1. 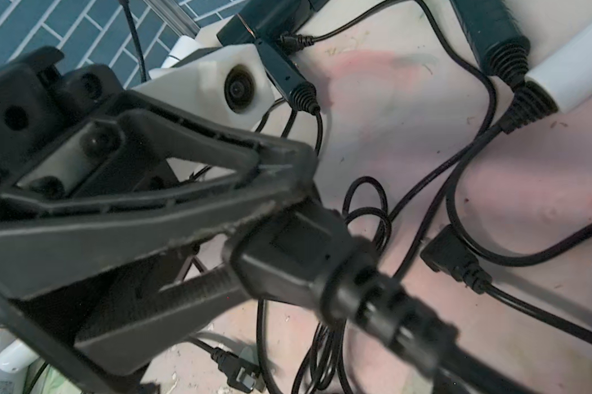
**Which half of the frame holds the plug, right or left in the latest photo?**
Right

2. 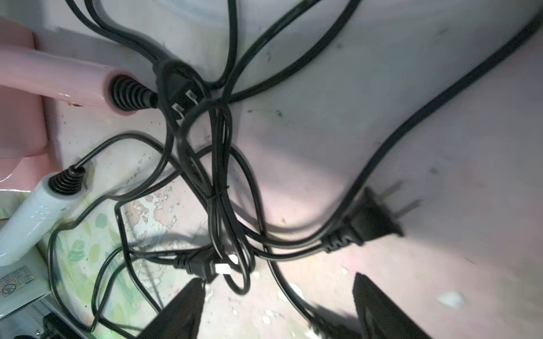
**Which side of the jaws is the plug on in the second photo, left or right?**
Right

